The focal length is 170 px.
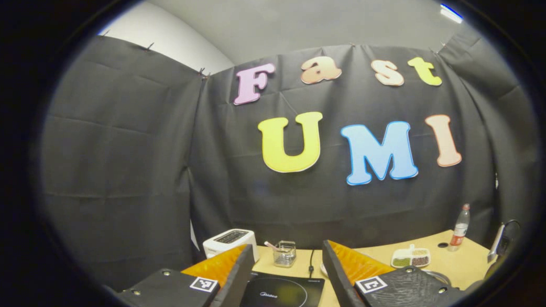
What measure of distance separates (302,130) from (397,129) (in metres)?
0.505

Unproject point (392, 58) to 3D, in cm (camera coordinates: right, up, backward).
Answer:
(79.2, 77.1, -74.9)

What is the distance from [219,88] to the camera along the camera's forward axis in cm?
118.5

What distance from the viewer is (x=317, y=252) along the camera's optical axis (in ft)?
2.166

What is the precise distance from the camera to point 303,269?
20.57 inches

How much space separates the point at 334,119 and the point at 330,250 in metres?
0.795

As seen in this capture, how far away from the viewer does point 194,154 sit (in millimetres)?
1051

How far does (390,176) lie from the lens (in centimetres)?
64.9

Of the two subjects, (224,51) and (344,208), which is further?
(224,51)

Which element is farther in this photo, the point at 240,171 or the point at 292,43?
the point at 292,43

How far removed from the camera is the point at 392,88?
0.719 metres

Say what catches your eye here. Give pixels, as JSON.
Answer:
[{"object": "cooktop", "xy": [273, 303]}]

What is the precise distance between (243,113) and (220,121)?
0.574 ft

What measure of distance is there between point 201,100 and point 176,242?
1160 millimetres

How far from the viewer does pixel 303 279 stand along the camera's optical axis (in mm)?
370

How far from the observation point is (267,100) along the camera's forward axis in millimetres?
984

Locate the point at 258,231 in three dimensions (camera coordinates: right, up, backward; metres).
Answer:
(-0.088, -0.480, -0.825)

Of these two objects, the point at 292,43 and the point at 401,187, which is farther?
the point at 292,43
